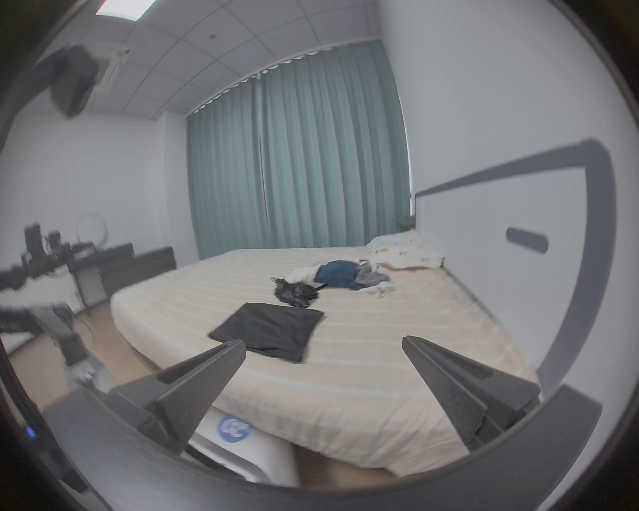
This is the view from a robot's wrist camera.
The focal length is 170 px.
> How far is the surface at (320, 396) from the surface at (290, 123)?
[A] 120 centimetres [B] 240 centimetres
B
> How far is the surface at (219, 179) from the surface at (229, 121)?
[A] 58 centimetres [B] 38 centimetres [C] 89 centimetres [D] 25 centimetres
C
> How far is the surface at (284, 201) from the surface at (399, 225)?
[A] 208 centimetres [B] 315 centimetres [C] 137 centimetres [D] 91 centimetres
C
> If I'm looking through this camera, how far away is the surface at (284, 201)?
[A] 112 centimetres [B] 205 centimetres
B
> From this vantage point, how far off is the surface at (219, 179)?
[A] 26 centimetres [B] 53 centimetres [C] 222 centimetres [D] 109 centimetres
C
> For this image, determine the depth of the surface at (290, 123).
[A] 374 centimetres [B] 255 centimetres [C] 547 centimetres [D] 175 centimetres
D
